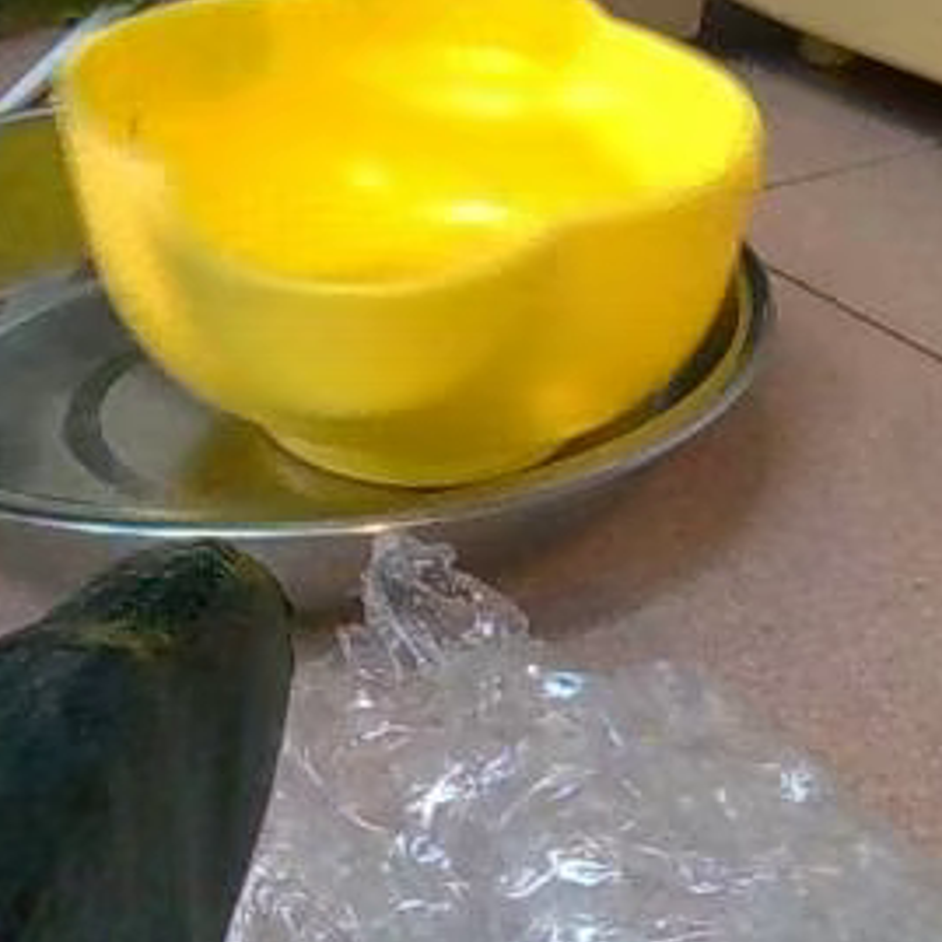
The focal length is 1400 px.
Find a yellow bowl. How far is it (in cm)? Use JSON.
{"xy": [414, 211], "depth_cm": 26.4}
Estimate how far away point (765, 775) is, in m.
0.13
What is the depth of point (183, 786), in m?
0.08
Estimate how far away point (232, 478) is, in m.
0.23
